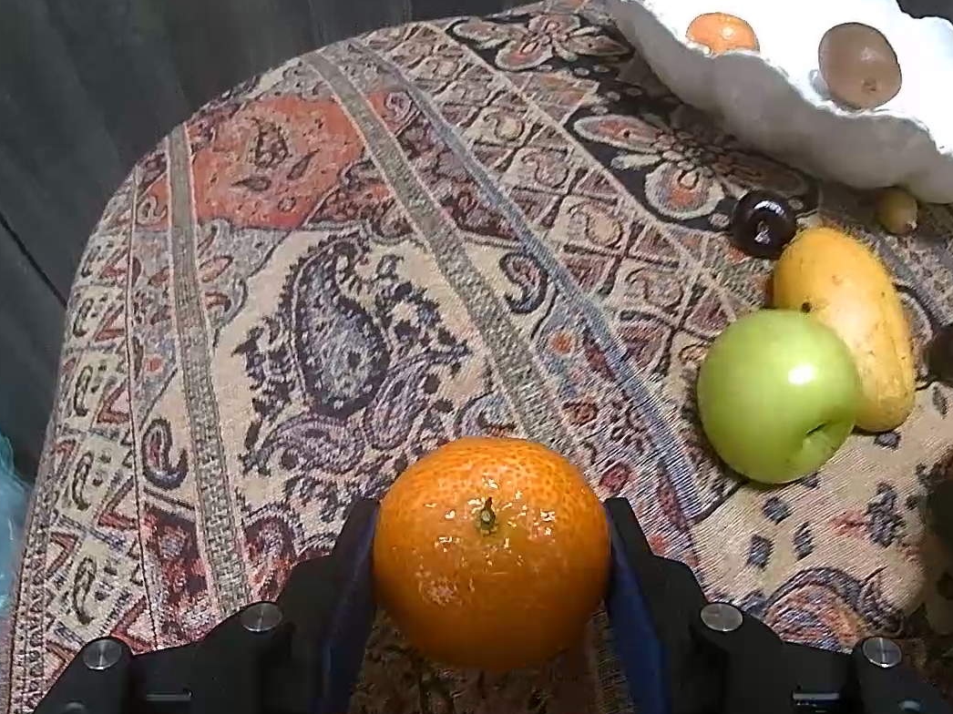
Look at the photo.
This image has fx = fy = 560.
Query: left or right: which way does the mango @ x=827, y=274 go to reach the orange @ x=488, y=533?
Result: left
Query: which way does the green apple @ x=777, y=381 need to move to get to the orange @ x=488, y=533? left or right?
Result: left
Query: Which direction, right or left, gets the patterned cloth @ x=428, y=233 over to the mango?
Result: right
Query: Is the gripper opening of 100 mm wide enough to fit around the orange @ x=488, y=533? Reply YES or NO.
Result: YES
Query: Toward the white scalloped bowl @ x=944, y=122 in the image: is the patterned cloth @ x=428, y=233 moved up or down?
Result: up
Query: Would a robot that picked up the patterned cloth @ x=428, y=233 and carried it to the orange @ x=488, y=533 need to move it farther from the camera or closer to the camera?
Result: closer
Query: Which vertical direction in the frame gets the green apple over to the patterned cloth @ x=428, y=233?
Result: up
